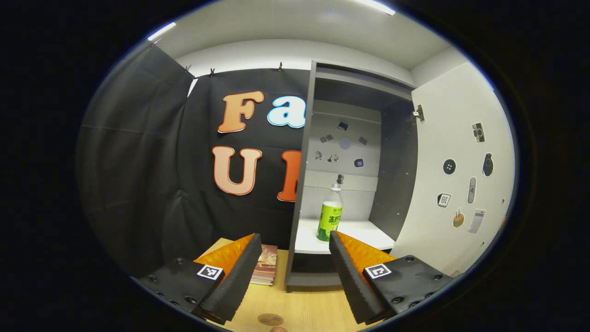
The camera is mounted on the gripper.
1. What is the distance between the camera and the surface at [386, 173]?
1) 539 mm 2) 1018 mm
1
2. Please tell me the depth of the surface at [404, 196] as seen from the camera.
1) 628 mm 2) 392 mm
2
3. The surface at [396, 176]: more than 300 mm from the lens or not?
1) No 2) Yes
2
